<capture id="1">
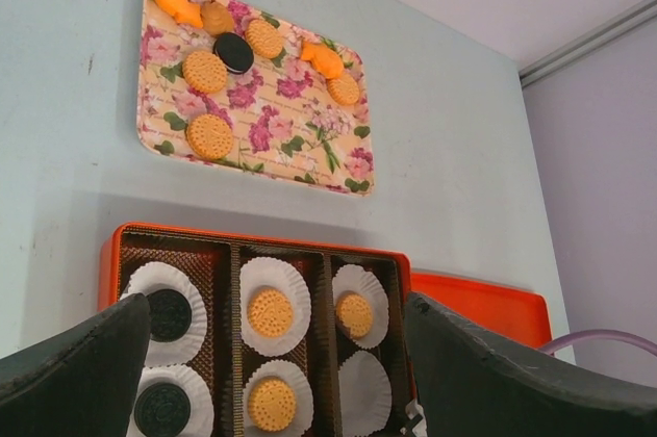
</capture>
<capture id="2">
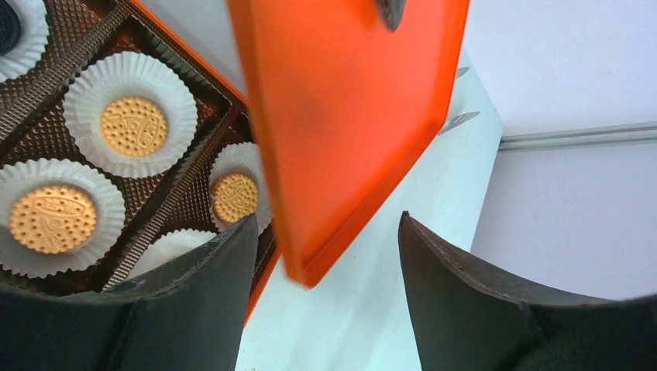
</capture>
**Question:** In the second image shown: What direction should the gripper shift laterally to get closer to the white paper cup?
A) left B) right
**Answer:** A)

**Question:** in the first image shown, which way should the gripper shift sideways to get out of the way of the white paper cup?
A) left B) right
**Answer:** B)

